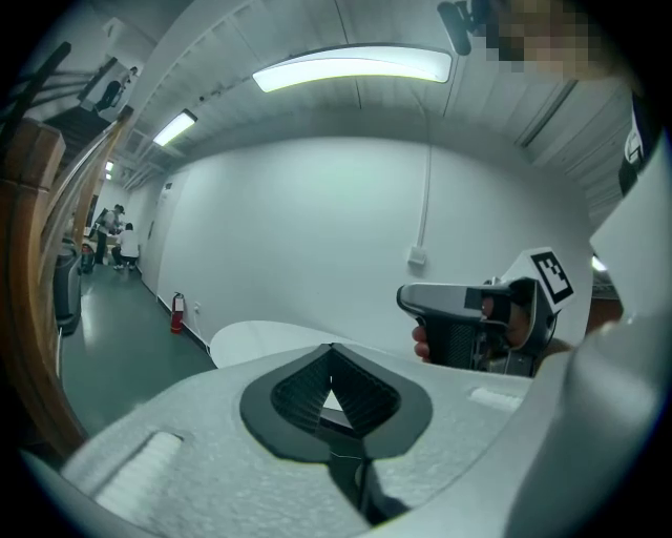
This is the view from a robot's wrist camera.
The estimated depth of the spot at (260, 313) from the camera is 112.1 cm.
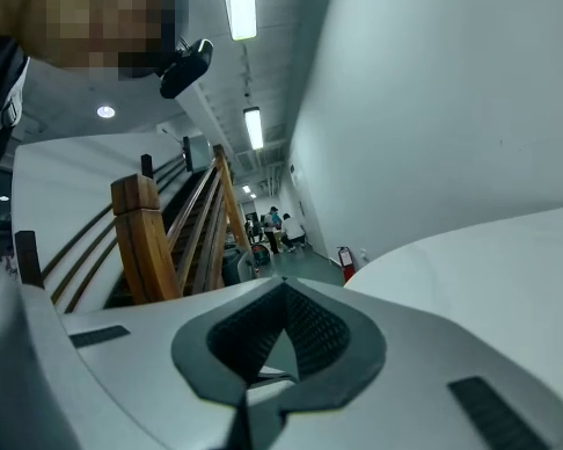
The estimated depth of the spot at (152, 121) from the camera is 413.6 cm.
